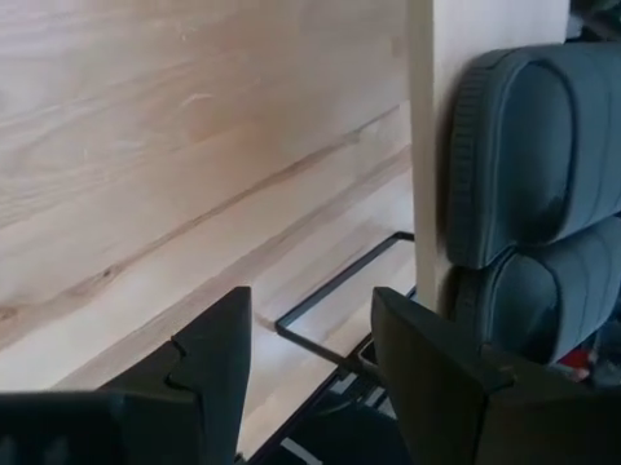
Determine if the end effector, advanced 0.2 m along its pointing direction, would still be short of the black slide near (553, 127). (yes/no) no
Need the left-right offset of the black slide near (553, 127) wrt the fingertips. Use m. Digits only. Count right as positive. 0.108
wrist cam says up or down from the gripper's centerline for the black slide near (553, 127)? up
